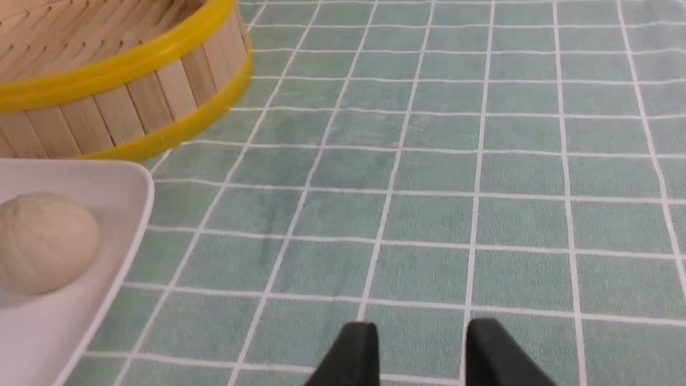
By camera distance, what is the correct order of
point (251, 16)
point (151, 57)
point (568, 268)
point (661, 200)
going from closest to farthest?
1. point (568, 268)
2. point (661, 200)
3. point (151, 57)
4. point (251, 16)

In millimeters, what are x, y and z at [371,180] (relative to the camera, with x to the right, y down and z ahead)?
(16, -7, 370)

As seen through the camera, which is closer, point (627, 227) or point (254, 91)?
point (627, 227)

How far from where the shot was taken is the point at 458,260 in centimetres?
31.5

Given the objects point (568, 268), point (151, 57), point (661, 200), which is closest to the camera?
point (568, 268)

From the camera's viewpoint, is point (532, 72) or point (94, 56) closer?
point (532, 72)

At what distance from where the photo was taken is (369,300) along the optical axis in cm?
30.4

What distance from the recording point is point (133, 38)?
0.48 m

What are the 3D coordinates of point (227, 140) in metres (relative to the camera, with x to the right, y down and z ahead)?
(-0.072, -0.033, 0.416)

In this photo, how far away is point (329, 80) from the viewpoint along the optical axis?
1.502 ft

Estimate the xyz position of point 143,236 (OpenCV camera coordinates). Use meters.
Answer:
(-0.106, 0.023, 0.357)

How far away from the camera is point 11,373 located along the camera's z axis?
0.29 meters

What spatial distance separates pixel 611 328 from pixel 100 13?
439mm

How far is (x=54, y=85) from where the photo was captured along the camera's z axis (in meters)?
0.37

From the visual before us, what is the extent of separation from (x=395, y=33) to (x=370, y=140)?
0.14m

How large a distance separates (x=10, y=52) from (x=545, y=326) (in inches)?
16.40

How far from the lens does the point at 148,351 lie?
0.982 feet

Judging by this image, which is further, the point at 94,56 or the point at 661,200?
the point at 94,56

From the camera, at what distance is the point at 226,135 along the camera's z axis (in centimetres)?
42.1

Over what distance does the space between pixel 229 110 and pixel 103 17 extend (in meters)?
0.15

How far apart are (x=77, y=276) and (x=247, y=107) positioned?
0.548 feet

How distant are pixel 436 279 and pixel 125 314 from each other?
0.486 feet

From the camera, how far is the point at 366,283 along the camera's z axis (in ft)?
1.03
